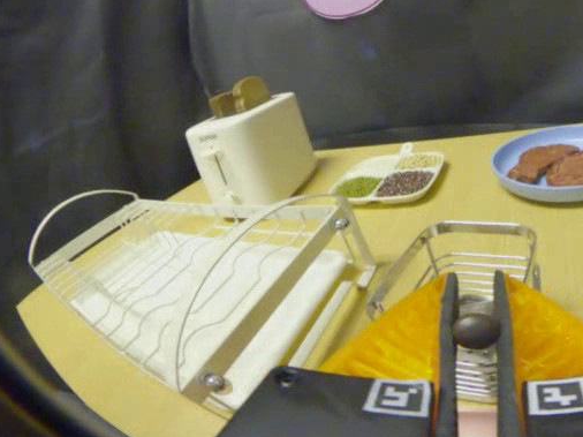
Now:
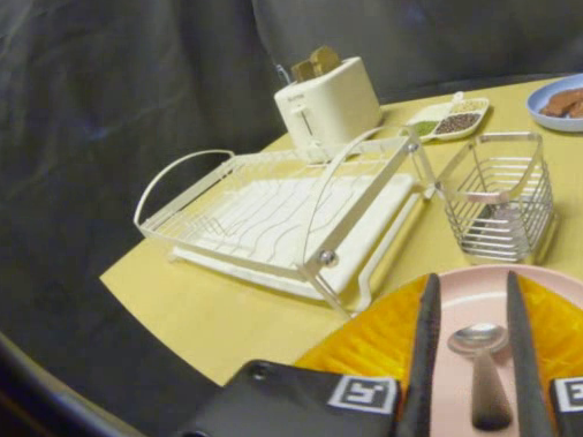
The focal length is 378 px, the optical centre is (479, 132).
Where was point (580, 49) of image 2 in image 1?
[550, 95]
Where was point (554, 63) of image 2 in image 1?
[521, 112]
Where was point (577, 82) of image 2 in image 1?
[553, 137]
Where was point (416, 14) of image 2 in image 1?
[366, 46]
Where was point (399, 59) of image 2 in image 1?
[340, 97]
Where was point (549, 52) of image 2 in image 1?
[514, 98]
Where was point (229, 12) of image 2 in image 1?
[166, 28]
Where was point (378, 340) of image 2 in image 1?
on the gripper
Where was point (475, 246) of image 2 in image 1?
hidden
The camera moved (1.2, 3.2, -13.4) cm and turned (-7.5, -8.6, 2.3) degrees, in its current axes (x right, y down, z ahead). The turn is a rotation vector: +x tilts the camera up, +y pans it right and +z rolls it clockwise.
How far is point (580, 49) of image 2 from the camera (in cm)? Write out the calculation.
Same point in image 1: (550, 95)
Lens distortion: too large to triangulate
Estimated depth: about 86.9 cm
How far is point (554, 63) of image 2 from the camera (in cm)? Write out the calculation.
Same point in image 1: (521, 112)
Lens distortion: too large to triangulate
Estimated depth: about 91.0 cm
